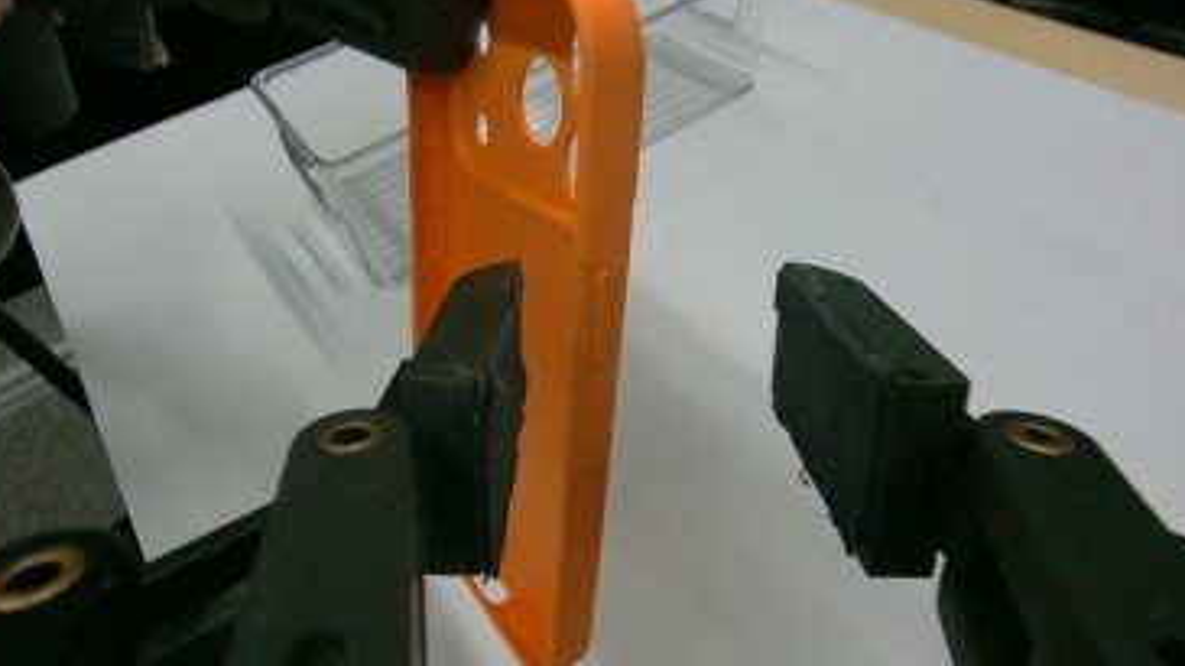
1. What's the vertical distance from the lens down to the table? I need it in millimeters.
The camera is at 231 millimetres.
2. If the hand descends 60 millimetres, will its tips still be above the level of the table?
Yes.
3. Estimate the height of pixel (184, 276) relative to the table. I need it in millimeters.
It's 0 millimetres up.
